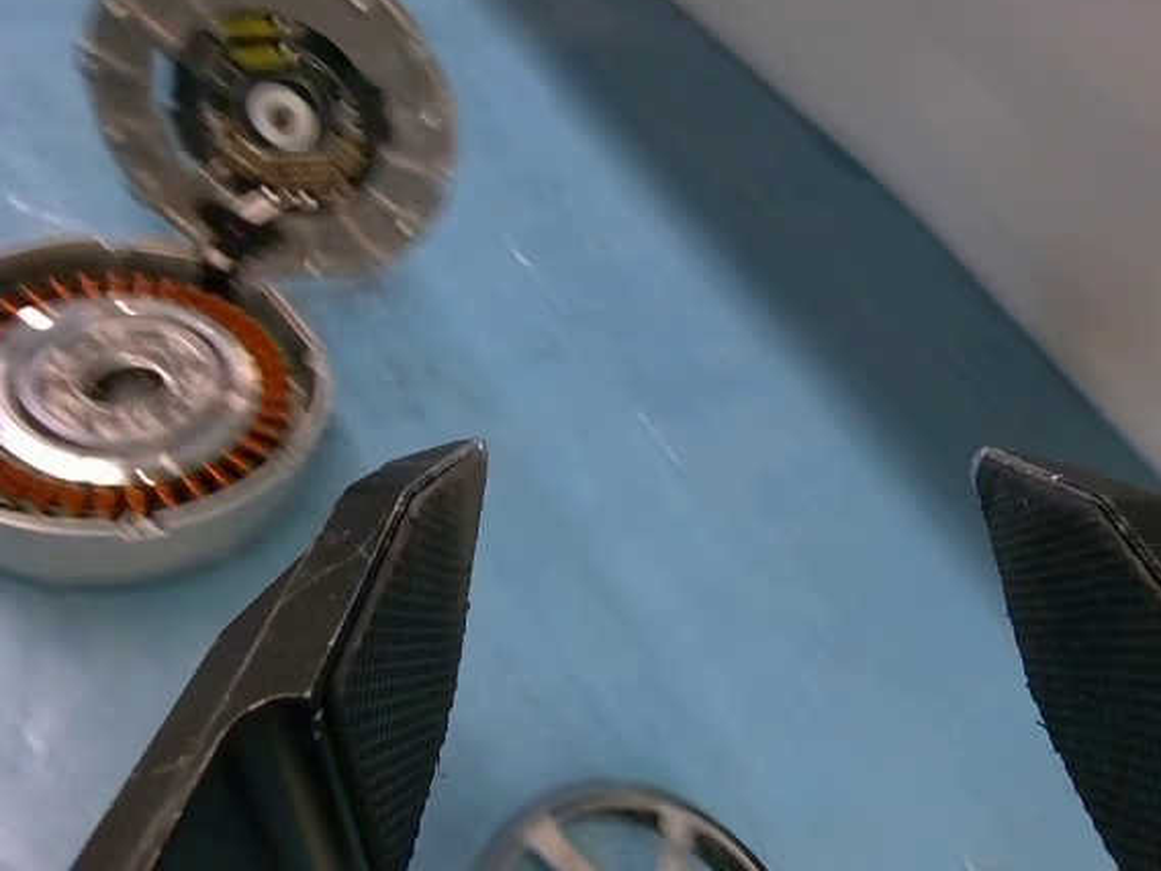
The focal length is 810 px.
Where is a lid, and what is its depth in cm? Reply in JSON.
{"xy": [256, 72], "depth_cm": 20.9}
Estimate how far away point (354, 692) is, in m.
0.064
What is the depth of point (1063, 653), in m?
0.083
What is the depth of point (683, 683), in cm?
24.6
